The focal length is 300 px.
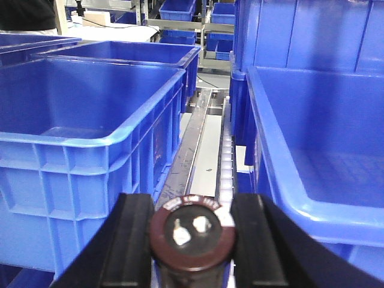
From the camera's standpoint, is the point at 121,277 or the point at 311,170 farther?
the point at 311,170

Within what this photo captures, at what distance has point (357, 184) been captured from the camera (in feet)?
1.634

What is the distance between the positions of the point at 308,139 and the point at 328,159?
53 mm

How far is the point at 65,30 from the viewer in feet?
5.505

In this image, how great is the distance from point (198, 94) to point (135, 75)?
1.555 feet

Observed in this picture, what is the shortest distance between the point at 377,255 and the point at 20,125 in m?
0.585

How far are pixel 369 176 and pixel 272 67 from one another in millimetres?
261

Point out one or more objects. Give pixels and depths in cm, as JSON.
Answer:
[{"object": "cylindrical capacitor", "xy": [192, 238], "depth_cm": 8.9}, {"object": "roller rail", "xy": [226, 150], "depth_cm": 63.4}]

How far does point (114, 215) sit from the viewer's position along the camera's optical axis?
95 millimetres

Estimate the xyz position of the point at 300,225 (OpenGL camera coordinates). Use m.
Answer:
(0.059, -0.050, -0.163)

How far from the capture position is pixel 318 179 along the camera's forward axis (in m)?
0.512

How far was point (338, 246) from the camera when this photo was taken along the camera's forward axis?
16.9 centimetres

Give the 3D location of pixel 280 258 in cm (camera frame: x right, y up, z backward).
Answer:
(2.3, -3.3, -7.9)

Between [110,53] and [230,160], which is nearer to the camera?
[230,160]

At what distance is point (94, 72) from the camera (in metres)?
0.619

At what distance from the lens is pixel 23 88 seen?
555 mm

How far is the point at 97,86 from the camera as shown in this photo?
2.070ft

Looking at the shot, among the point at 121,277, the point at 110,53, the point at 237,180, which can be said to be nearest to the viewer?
the point at 121,277
